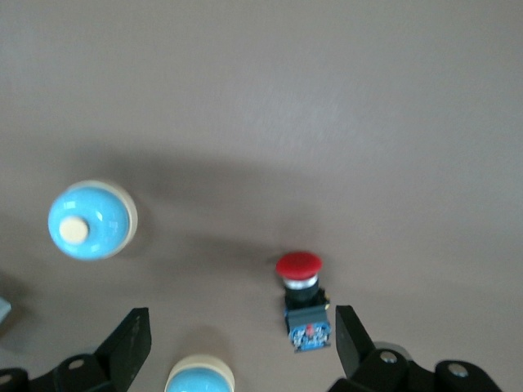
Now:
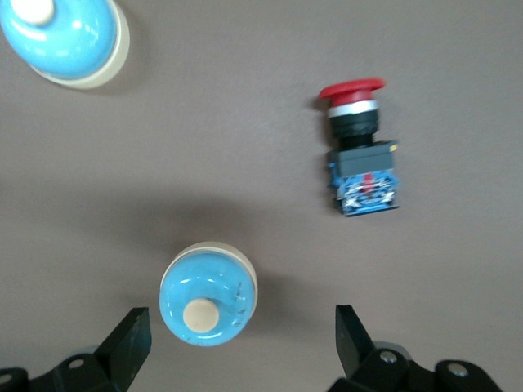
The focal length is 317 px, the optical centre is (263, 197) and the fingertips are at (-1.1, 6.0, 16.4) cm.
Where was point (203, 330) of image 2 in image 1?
out of view
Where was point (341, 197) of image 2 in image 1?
[291, 339]
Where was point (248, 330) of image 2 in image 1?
out of view
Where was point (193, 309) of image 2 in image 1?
out of view
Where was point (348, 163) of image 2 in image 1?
[295, 318]
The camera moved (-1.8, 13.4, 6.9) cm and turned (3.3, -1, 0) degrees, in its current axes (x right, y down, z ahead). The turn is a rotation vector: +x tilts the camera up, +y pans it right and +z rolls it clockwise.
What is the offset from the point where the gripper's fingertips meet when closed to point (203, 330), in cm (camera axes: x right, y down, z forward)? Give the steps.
Same point in image 1: out of view, so can't triangulate
Estimated depth ≈ 17.8 cm
Right of the camera = (x − centre x) × depth / focal length = (203 − 263) × 17.8 / 317 = -3.4 cm
Down from the camera = (y − centre y) × depth / focal length = (330 − 197) × 17.8 / 317 = 7.5 cm
Offset = (right, down, depth) − fingertips = (-3.4, 7.5, 17.8) − (-1.1, 6.0, 16.4) = (-2.3, 1.5, 1.4) cm
Between the fingers? maybe
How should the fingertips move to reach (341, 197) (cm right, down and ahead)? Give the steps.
Same point in image 1: (291, 339)
Lens distortion: small
Without the rotation = (291, 339) rotated by (-3.3, 1, 0) degrees = (297, 362)
Shift in y = 362 − 197 = 165 px
Pixels from centre = 362 − 197 = 165 px
Depth = (focal length × move down − pixels from centre × move ahead) / shift = (317 × 13.4 − 165 × 6.9) / 165 = (4247.8 − 1138.5) / 165 = 3109.3 / 165 = 18.8 cm
Right of the camera = (x − centre x) × depth / focal length = (341 − 263) × 18.8 / 317 = 4.6 cm
Down from the camera = (y − centre y) × depth / focal length = (197 − 197) × 18.8 / 317 = 0.0 cm
Offset = (right, down, depth) − fingertips = (4.6, 0.0, 18.8) − (-1.1, 6.0, 16.4) = (5.7, -6.0, 2.4) cm
Between the fingers? no
